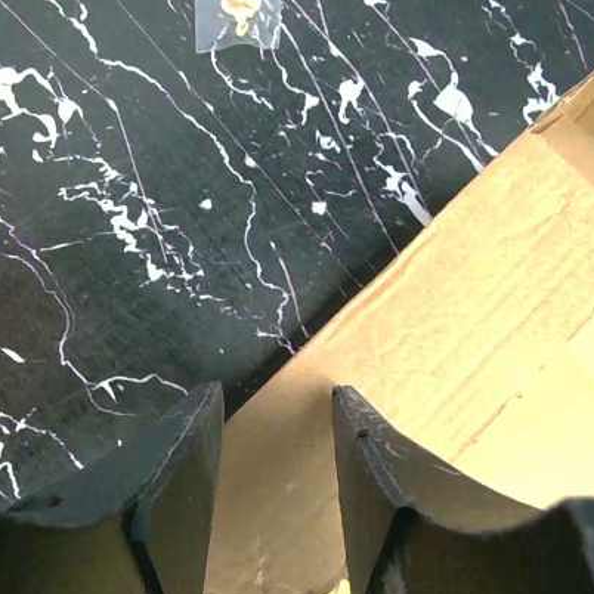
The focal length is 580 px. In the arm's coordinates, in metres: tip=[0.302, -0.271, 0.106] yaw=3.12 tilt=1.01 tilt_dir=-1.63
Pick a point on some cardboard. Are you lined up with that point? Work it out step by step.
Cardboard: at (463, 330)
Spot straight below the gripper: (274, 399)
Error right in the picture ≈ 0.052 m
Error up in the picture ≈ 0.019 m
Picture right, in the arm's axes = (cos(yaw), sin(yaw)) = (cos(3.12), sin(3.12)) = (-1.000, 0.022)
Picture up, in the arm's axes = (-sin(yaw), cos(yaw)) = (-0.022, -1.000)
Move = error right · picture right + error up · picture up = 0.052 · (-1.000, 0.022) + 0.019 · (-0.022, -1.000) = (-0.052, -0.018) m
New position = tip + move = (0.302, -0.271) + (-0.052, -0.018) = (0.250, -0.289) m
Distance to move = √((-0.052)² + (-0.018)²) = 0.055 m
Lined up (within 0.02 m)? 0.055 ≥ 0.02, so no
